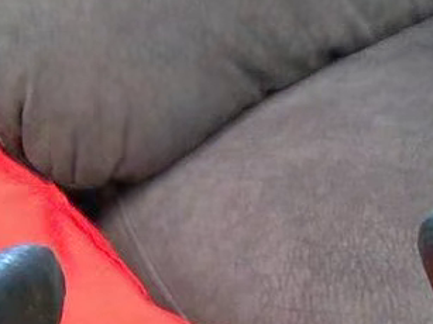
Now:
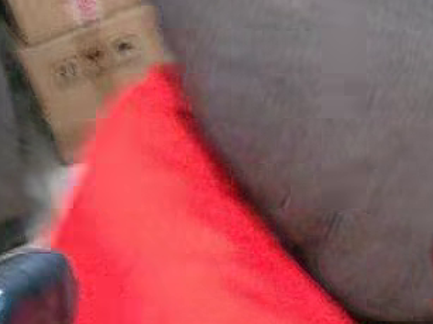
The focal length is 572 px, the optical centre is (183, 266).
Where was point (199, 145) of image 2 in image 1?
out of view
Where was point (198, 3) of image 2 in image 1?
out of view
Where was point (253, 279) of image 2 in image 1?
out of view
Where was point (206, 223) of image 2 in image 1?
out of view
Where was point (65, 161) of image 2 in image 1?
out of view
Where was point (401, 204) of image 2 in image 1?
[58, 99]
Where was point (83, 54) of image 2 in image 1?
out of view
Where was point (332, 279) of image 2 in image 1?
[37, 162]
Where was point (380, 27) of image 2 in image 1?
out of view
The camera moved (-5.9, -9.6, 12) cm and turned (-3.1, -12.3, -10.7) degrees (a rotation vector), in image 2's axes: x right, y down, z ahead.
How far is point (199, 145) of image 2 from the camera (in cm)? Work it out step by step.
In image 1: out of view, so can't triangulate
Estimated depth ≈ 27.8 cm
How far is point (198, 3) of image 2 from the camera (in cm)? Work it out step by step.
In image 1: out of view, so can't triangulate
Estimated depth ≈ 24.5 cm
